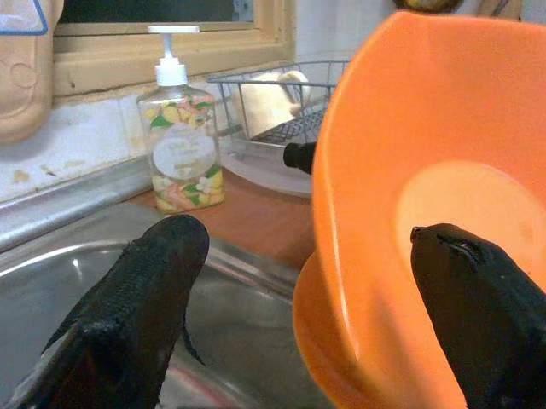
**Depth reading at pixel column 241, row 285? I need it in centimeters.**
about 27.6cm

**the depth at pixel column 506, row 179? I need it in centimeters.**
about 18.3cm

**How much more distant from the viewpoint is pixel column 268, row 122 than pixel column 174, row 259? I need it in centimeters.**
about 39.6cm

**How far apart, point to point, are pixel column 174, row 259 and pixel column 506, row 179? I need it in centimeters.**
about 18.2cm

